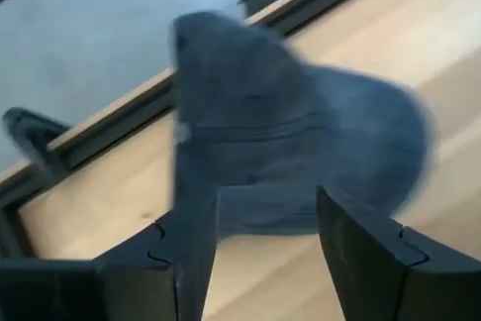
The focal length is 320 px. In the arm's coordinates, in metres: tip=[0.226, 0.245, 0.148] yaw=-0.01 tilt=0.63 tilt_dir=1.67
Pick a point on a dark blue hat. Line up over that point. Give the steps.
Dark blue hat: at (296, 133)
Spot straight below the gripper: (268, 218)
Offset right in the image ≈ 0.020 m
Offset up in the image ≈ 0.056 m
Image right, in the arm's axes = (cos(yaw), sin(yaw)) = (cos(-0.01), sin(-0.01)) = (1.000, -0.010)
Image up, in the arm's axes = (-sin(yaw), cos(yaw)) = (0.010, 1.000)
Move = offset right * image right + offset up * image up = 0.020 * (1.000, -0.010) + 0.056 * (0.010, 1.000) = (0.021, 0.056) m
Goal = tip + move = (0.226, 0.245) + (0.021, 0.056) = (0.247, 0.301) m
Distance to move = sqrt(0.021^2 + 0.056^2) = 0.060 m
Lined up already (within 0.02 m)? 0.060 >= 0.02, so no
